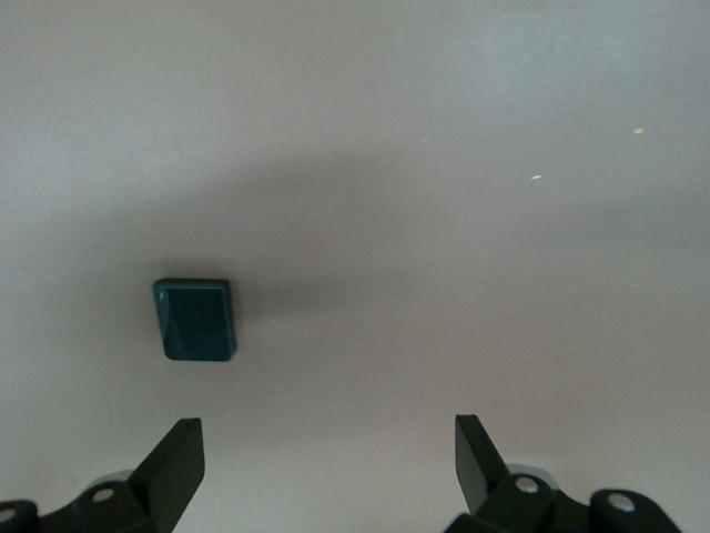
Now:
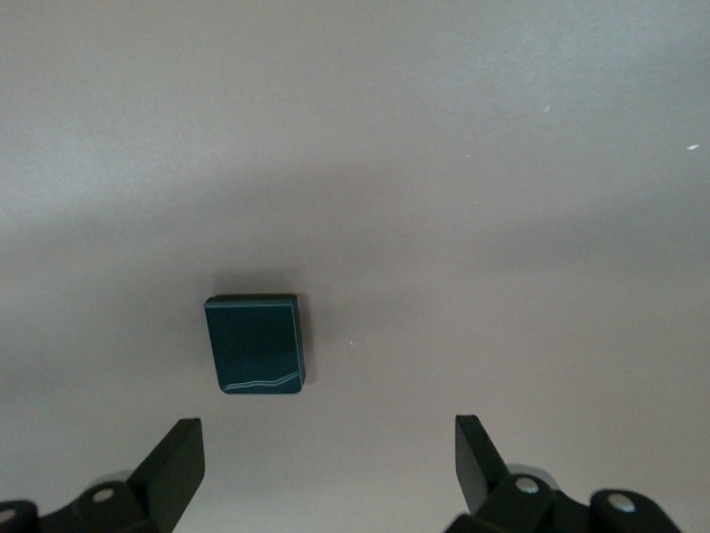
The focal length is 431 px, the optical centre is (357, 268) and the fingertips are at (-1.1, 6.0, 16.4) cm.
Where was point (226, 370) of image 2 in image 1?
[173, 341]
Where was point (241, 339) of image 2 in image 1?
[184, 315]
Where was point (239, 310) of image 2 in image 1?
[182, 291]
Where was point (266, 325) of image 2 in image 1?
[203, 304]
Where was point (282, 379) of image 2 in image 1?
[217, 349]
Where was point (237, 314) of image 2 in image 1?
[181, 295]
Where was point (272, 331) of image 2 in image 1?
[209, 310]
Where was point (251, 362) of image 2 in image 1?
[192, 335]
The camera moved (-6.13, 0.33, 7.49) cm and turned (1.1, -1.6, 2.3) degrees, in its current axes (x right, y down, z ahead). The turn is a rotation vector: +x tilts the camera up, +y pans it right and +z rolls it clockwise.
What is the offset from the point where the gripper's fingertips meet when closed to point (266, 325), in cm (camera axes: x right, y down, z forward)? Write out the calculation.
Same point in image 1: (203, 304)
Lens distortion: small
Corrected for the turn = (203, 304) rotated by (-1.1, 1.6, -2.3) degrees = (218, 318)
Shift in x = 218 - 266 = -48 px
Pixels from centre = 218 - 357 = -139 px
Depth = (focal length × move right - pixels from centre × move ahead) / shift = (431 × (-6.13) - (-139) × 7.49) / (-48) = (-2642.03 - (-1041.11)) / (-48) = -1600.92 / (-48) = 33.4 cm
Right of the camera = (x - centre x) × depth / focal length = (266 - 357) × 33.4 / 431 = -7.1 cm
Down from the camera = (y - centre y) × depth / focal length = (325 - 268) × 33.4 / 431 = 4.4 cm
Offset = (right, down, depth) - fingertips = (-7.1, 4.4, 33.4) - (-1.1, 6.0, 16.4) = (-6.0, -1.6, 17.0) cm
Between the fingers? no
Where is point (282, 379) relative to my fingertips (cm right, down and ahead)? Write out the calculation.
Same point in image 1: (217, 349)
Lens distortion: small
Corrected for the turn = (217, 349) rotated by (-1.1, 1.6, -2.3) degrees = (233, 362)
Shift in x = 233 - 282 = -49 px
Pixels from centre = 233 - 357 = -124 px
Depth = (focal length × move right - pixels from centre × move ahead) / shift = (431 × (-6.13) - (-124) × 7.49) / (-49) = (-2642.03 - (-928.76)) / (-49) = -1713.27 / (-49) = 35.0 cm
Right of the camera = (x - centre x) × depth / focal length = (282 - 357) × 35.0 / 431 = -6.1 cm
Down from the camera = (y - centre y) × depth / focal length = (379 - 268) × 35.0 / 431 = 9.0 cm
Offset = (right, down, depth) - fingertips = (-6.1, 9.0, 35.0) - (-1.1, 6.0, 16.4) = (-5.0, 3.0, 18.6) cm
Between the fingers? no
